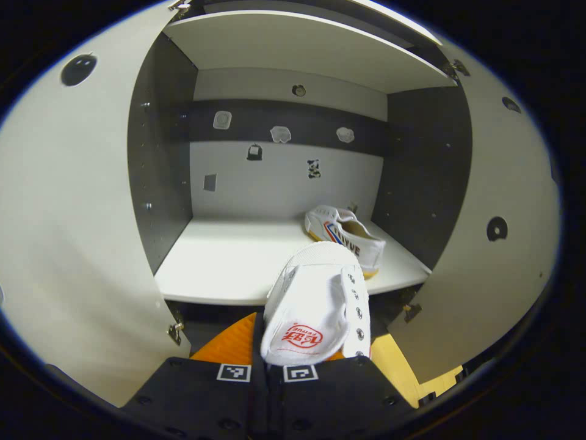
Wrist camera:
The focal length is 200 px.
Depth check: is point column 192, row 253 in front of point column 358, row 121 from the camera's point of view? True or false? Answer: true
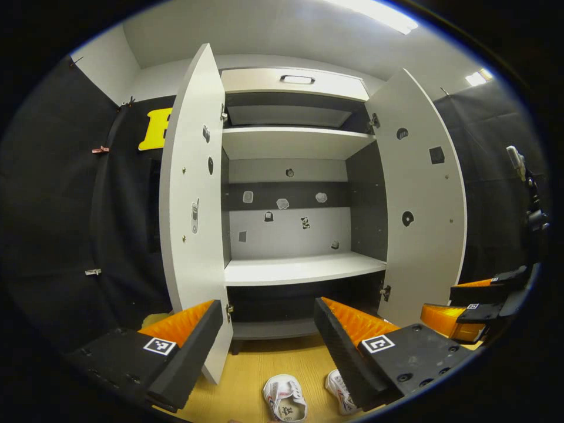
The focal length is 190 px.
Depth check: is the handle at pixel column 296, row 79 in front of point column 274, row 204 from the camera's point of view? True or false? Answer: true
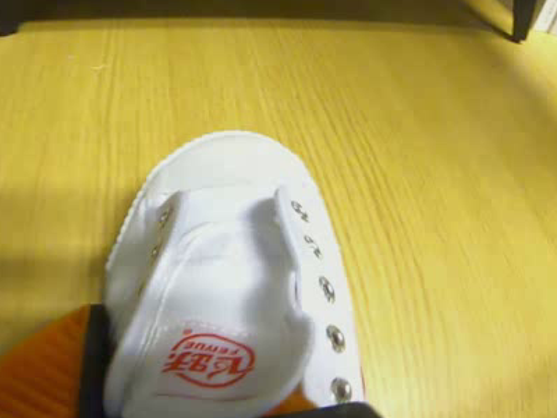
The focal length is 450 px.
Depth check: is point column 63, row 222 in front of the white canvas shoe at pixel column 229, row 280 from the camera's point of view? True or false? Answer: false
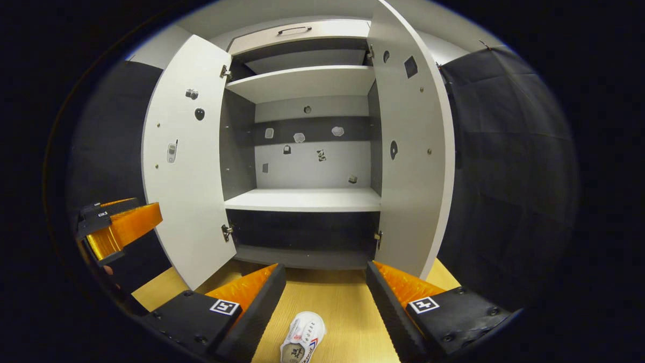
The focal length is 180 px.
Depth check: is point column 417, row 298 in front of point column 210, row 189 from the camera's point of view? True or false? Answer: true
